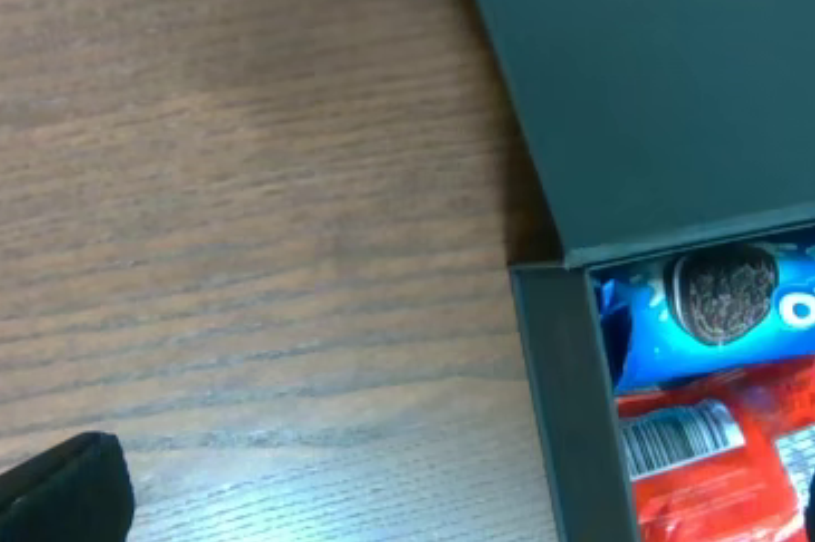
From the camera's view, does the gripper sit left or right of the lid seen at 782,61?
(a) left (b) right

a

Does a 80 mm forward stroke of the gripper leave the fingertips short of the lid seen at 782,61?
(a) No (b) Yes

b

